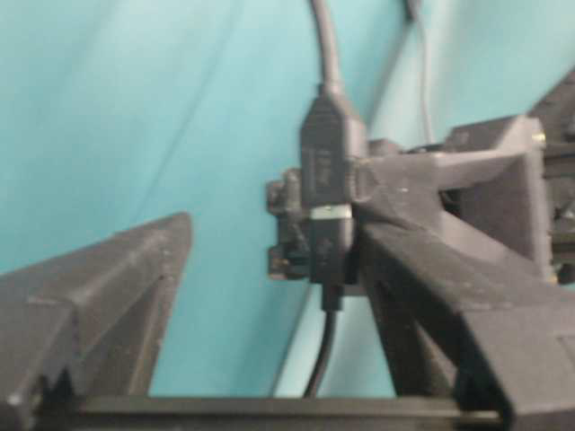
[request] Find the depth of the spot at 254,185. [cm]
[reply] 40.4 cm from the camera.
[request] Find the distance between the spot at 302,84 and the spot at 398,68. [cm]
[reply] Looks like 15.5 cm.
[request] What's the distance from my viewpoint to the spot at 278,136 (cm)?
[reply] Roughly 40.7 cm from the viewpoint.
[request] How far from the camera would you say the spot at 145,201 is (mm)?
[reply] I'd say 320 mm.
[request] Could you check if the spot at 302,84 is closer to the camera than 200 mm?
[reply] No
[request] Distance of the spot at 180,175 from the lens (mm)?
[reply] Looks like 336 mm.
